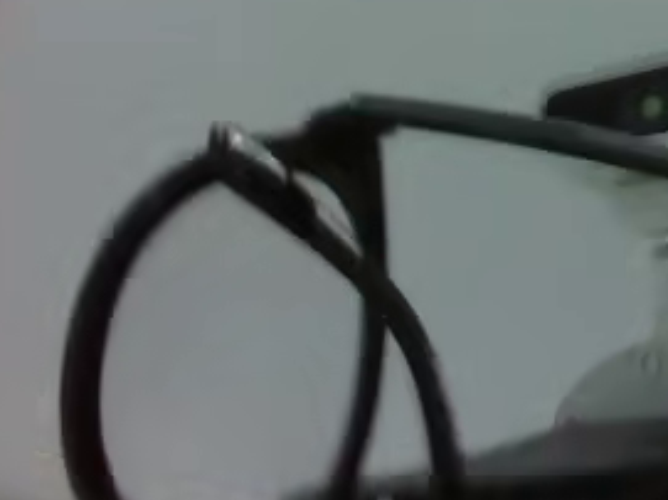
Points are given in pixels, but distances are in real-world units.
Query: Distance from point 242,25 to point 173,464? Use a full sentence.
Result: Taking depth into account, point 173,464 and point 242,25 are 23.0 centimeters apart.
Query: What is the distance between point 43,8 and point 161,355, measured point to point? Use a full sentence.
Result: The actual distance between point 43,8 and point 161,355 is close to 19.4 centimeters.
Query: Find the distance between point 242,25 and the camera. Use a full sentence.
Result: Point 242,25 has a depth from the camera of 78.6 centimeters.
